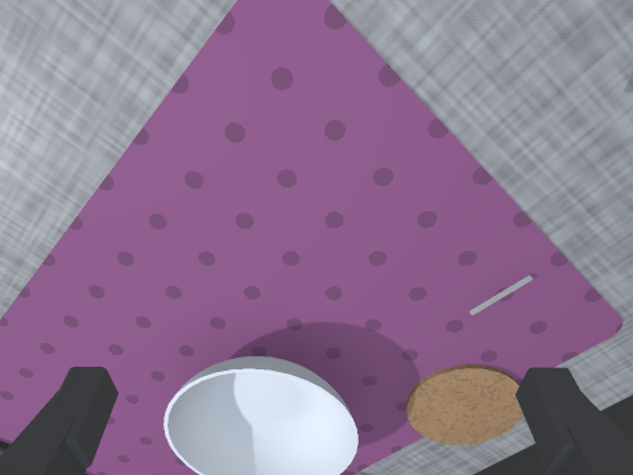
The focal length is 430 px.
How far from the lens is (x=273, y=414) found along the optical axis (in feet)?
1.195

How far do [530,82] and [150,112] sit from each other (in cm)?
20.8

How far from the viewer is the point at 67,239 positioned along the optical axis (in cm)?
28.5

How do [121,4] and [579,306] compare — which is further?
[579,306]

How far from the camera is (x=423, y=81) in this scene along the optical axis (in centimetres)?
23.5

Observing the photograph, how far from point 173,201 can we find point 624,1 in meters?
0.260

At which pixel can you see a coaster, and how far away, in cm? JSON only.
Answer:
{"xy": [464, 404], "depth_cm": 35.2}

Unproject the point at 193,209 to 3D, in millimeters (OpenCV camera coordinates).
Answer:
(-79, -18, 273)

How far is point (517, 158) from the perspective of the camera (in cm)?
25.6

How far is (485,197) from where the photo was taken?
267 millimetres

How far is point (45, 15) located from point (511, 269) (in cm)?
31.1

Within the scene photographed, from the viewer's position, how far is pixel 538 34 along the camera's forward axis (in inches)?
8.80

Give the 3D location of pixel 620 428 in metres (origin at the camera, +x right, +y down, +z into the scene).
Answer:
(0.419, 0.264, 0.628)

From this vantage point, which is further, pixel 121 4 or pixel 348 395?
pixel 348 395

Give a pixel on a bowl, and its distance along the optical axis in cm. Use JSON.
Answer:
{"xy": [260, 421], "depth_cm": 36.9}

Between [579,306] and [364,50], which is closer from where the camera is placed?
[364,50]

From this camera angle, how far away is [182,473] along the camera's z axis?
41.7cm

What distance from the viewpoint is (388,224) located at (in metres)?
0.277

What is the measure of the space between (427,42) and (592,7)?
7.7 cm
